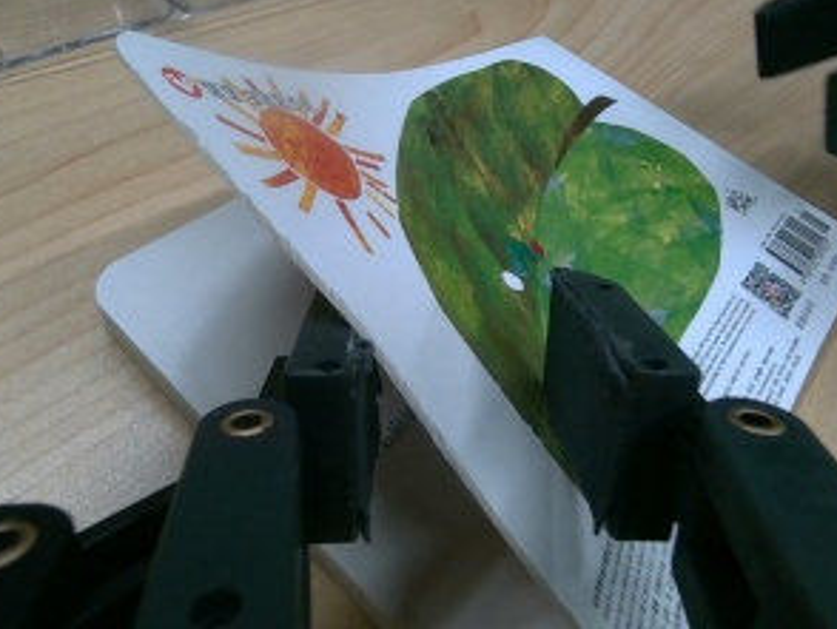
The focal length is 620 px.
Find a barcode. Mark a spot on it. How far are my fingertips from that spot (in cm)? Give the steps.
Where the fingertips would meet: pixel (454, 328), depth ≈ 11.4 cm
Barcode: pixel (798, 246), depth ≈ 19.1 cm
Forward = object depth - fingertip depth = 19.1 - 11.4 = 7.7 cm
Right of the fingertips ≈ 11.4 cm
Down from the fingertips ≈ -2.0 cm
Total distance = √(forward² + right² + down²) = √(7.7² + 11.4² + (-2.0)²) = 13.9 cm
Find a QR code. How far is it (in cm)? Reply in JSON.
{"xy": [764, 283], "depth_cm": 17.7}
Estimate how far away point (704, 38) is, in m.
0.292
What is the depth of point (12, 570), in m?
0.051
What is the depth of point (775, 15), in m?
0.194
